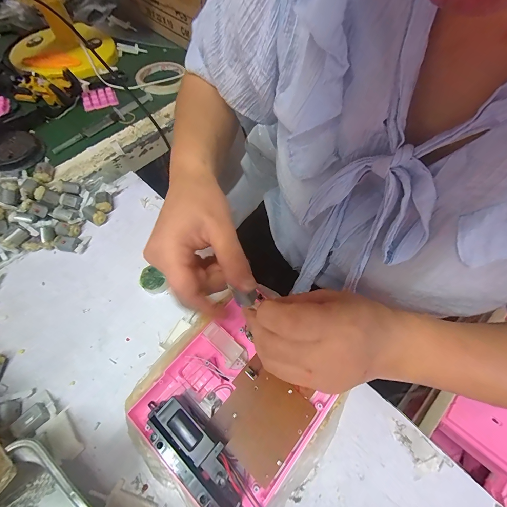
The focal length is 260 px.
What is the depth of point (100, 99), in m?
0.477
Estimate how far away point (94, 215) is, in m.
0.352
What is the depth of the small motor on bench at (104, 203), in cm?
37.0
